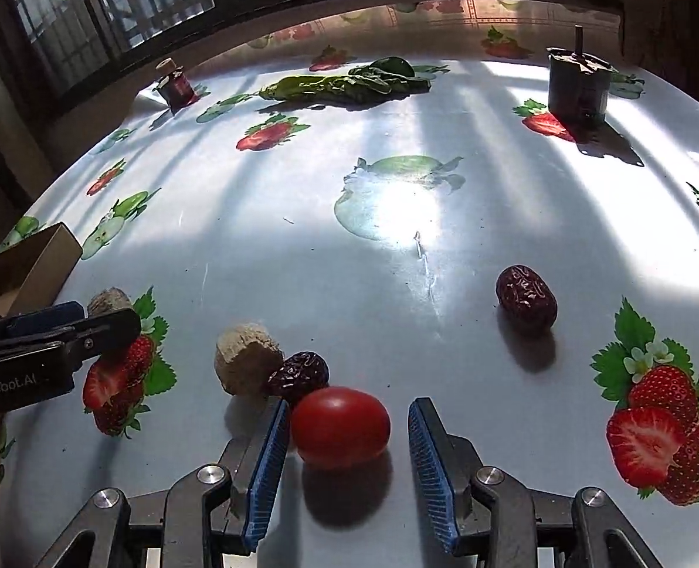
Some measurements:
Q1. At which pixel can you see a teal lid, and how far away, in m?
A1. There isn't a teal lid in this view.

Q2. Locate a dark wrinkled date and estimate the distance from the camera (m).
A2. (301, 370), 0.13 metres

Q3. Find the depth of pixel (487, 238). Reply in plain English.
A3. From where the picture was taken, pixel (487, 238) is about 0.17 metres away.

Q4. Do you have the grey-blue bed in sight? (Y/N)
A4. N

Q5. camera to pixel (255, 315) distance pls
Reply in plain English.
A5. Seen from the camera, pixel (255, 315) lies at a depth of 0.17 metres.

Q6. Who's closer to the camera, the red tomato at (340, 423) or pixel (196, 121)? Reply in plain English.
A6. Between the red tomato at (340, 423) and pixel (196, 121), the one that comes first in depth is the red tomato at (340, 423).

